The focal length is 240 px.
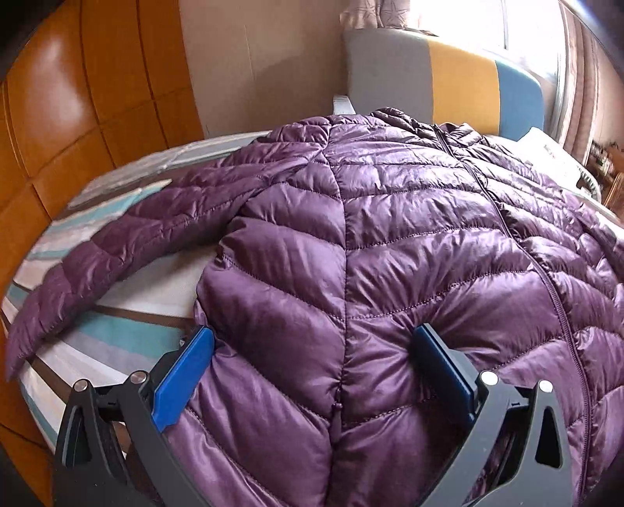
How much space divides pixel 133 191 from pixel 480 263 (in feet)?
1.45

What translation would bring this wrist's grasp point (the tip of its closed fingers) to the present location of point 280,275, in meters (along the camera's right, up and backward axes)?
(-0.014, 0.027, 0.015)

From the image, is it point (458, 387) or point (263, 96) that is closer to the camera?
point (458, 387)

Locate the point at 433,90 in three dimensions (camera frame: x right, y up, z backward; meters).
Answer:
(0.493, 0.674, -0.696)

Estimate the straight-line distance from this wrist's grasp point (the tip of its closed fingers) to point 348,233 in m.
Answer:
0.06

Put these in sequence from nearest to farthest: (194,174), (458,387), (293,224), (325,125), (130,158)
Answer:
(458,387) < (293,224) < (194,174) < (325,125) < (130,158)

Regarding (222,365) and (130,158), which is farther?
(130,158)

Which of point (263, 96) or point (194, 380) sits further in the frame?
point (263, 96)

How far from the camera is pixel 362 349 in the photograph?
0.09m

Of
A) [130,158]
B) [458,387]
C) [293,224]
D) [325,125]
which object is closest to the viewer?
[458,387]

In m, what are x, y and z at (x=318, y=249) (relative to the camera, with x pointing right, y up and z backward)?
(0.004, 0.005, -0.126)

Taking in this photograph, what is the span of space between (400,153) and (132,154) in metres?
1.08

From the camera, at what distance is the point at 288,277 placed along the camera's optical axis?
0.11 m

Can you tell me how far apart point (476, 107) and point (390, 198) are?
3.388 ft

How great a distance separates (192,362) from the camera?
0.08 m

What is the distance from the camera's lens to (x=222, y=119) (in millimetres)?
1186

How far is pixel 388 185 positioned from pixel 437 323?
11.2 cm

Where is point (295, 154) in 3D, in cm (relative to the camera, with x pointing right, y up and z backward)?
(-1.3, 9.6, -20.7)

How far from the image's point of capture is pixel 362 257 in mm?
128

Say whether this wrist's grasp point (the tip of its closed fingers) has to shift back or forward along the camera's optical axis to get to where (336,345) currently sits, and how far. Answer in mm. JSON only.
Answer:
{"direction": "back", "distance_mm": 36}

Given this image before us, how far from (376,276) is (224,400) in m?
0.09

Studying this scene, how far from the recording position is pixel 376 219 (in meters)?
0.15

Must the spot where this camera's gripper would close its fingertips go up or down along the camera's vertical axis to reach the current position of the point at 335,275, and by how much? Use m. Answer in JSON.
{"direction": "up", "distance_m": 0.027}

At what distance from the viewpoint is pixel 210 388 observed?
3.35 inches

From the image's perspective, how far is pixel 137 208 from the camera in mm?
208

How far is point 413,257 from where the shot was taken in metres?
0.13

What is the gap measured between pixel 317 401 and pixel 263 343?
0.03 m
